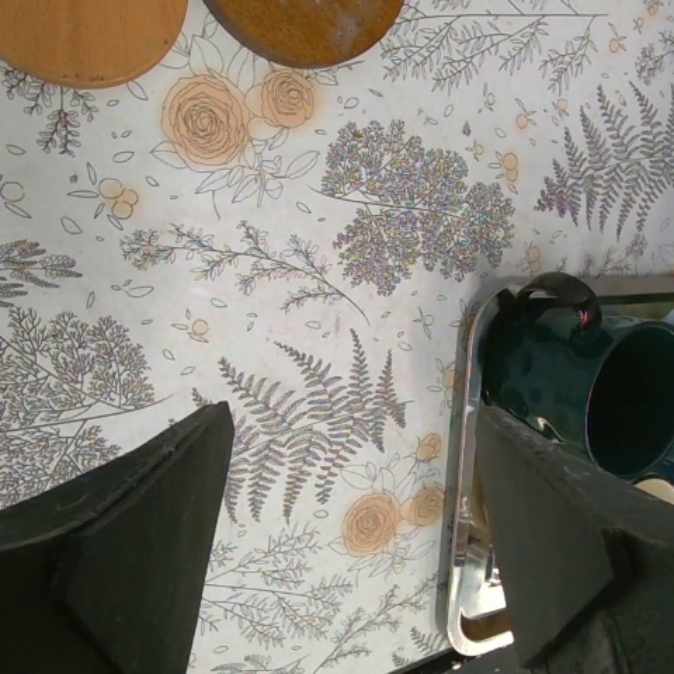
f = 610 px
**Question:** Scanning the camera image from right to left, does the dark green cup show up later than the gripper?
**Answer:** no

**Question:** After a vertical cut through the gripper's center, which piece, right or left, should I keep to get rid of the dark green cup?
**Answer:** left

